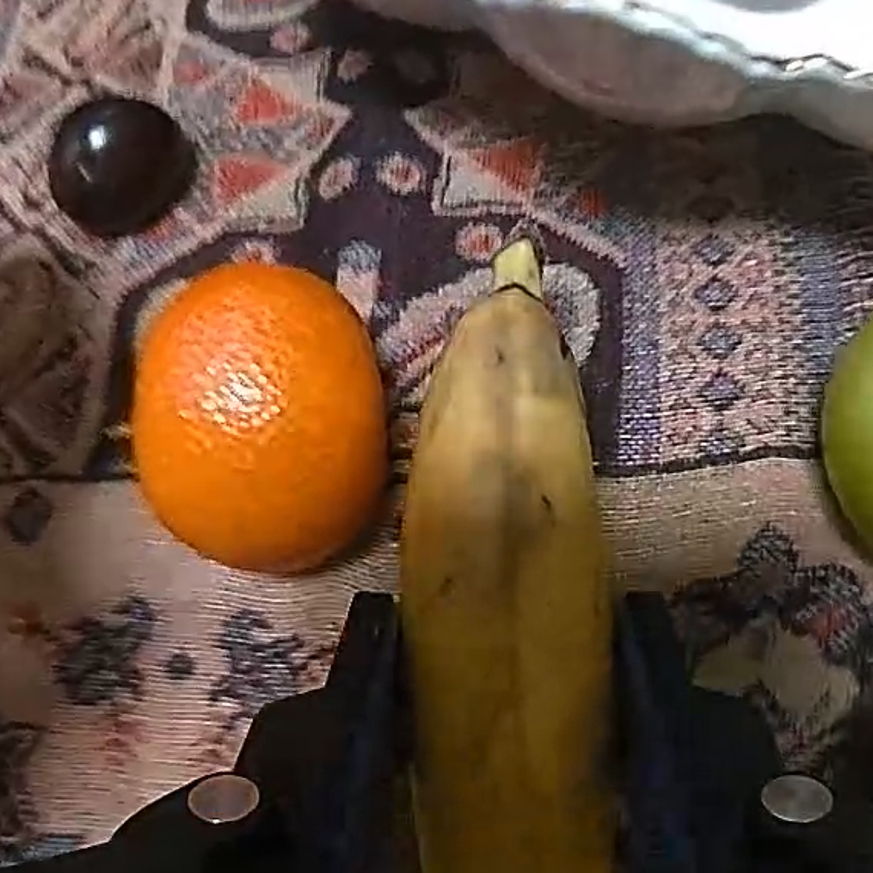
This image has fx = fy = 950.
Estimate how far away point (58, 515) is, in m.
0.158
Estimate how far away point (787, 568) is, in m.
0.153
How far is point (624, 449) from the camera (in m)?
0.164
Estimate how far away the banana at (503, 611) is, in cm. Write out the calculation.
Actual span ≈ 2.5 cm
Opposite edges: (402, 614), (610, 608)
Span in the image = sqrt((610 - 402)^2 + (614 - 608)^2) = 208 px
Distance = focal length * actual span / span in the image = 950 * 2.5 / 208 = 11.4 cm
